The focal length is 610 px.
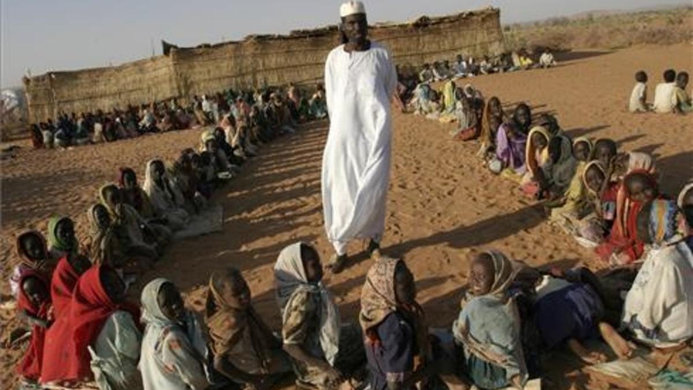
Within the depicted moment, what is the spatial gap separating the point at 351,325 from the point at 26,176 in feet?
40.2

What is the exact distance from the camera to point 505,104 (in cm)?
1583

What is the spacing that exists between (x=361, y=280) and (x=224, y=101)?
1631 centimetres

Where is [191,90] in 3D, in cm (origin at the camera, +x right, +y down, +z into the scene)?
(-587, -395, 2289)

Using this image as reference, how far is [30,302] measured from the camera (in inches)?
192

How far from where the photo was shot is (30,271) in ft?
16.3

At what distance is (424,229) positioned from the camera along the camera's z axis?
276 inches

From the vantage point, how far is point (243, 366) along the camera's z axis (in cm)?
400

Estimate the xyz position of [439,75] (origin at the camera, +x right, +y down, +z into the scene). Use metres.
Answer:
(3.57, -4.58, 23.28)

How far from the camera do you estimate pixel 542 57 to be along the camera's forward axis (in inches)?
954

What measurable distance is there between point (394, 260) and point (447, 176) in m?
5.79

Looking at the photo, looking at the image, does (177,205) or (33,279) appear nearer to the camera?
(33,279)

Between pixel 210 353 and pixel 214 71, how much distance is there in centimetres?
2022

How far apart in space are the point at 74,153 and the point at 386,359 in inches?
631

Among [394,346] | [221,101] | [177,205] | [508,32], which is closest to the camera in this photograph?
[394,346]

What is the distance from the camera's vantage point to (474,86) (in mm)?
19938

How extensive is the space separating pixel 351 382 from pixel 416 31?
22814 millimetres

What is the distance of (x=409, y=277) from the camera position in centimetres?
364

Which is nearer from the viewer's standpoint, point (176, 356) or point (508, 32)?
point (176, 356)

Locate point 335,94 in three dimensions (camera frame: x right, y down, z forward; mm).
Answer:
(-101, -903, 5438)

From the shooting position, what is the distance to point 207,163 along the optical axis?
1005cm

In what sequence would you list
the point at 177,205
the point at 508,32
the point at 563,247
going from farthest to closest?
the point at 508,32 → the point at 177,205 → the point at 563,247

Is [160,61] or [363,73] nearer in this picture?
[363,73]
